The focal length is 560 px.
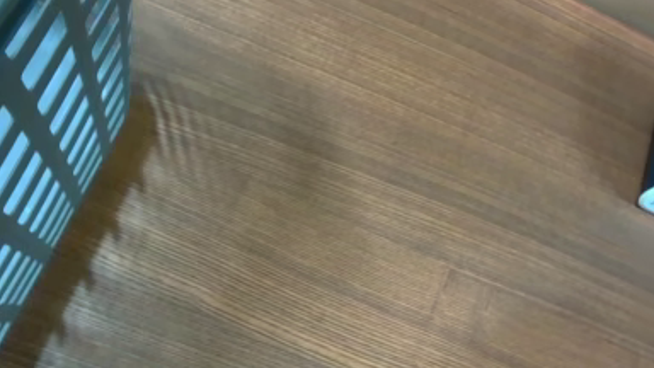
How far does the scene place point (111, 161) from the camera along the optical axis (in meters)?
0.380

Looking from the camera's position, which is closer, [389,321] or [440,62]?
[389,321]

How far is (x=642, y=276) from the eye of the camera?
45.1 cm

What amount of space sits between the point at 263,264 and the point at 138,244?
0.086 meters

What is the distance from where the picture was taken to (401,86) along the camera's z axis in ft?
1.471

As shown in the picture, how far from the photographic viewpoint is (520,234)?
0.436m

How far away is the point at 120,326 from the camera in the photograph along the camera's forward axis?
352 mm

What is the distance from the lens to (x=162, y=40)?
1.356ft

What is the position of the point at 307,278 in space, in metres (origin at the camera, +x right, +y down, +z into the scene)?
(-0.014, 0.067, 0.389)

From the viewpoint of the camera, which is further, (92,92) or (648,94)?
(648,94)

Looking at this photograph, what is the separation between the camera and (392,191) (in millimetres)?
422

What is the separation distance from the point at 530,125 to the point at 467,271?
0.139m

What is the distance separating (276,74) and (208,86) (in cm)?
5.3

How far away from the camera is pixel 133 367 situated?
0.348 metres

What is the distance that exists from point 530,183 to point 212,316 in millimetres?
271

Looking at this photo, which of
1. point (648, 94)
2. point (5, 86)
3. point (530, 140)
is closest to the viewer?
point (5, 86)

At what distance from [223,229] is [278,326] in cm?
7.7

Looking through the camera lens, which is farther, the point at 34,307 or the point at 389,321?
the point at 389,321

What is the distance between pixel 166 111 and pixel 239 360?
0.183 meters

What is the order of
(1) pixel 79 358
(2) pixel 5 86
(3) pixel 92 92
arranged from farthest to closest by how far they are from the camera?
1. (1) pixel 79 358
2. (3) pixel 92 92
3. (2) pixel 5 86

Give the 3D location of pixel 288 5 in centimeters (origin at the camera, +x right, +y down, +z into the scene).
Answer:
(-3.1, -14.1, 44.5)

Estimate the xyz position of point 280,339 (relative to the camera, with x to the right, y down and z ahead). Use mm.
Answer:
(-32, 107, 374)

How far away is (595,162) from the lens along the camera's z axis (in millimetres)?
470
